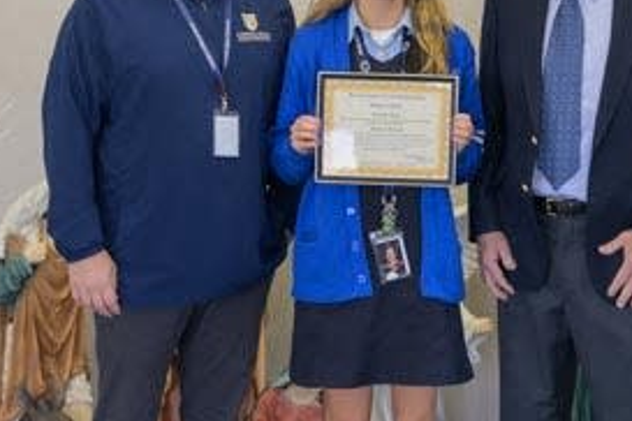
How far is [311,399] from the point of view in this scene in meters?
4.10

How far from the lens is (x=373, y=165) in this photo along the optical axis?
3.19 meters

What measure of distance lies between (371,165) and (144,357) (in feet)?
2.33

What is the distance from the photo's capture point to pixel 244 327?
11.5 ft

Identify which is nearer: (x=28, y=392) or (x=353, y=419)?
(x=353, y=419)

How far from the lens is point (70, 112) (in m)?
3.26

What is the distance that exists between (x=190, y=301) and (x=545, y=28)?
3.38ft

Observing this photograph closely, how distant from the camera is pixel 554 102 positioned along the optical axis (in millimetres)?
3254

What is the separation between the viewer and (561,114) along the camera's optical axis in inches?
128

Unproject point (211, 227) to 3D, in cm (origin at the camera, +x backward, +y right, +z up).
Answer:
(-330, -24, -4)

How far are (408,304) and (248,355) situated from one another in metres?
0.48

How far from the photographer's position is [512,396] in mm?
3414

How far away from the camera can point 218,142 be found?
3.27 m

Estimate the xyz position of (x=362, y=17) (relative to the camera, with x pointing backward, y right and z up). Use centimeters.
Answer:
(-327, 11, 44)

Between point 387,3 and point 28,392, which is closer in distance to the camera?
point 387,3

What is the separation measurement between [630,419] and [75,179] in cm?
138

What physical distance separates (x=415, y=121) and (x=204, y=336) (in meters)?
0.76

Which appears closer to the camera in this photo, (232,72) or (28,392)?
(232,72)

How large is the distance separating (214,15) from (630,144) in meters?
1.00

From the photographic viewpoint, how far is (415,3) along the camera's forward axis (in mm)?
3267

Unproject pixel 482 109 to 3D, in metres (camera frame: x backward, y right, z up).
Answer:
(-3.44, 0.40, 0.24)
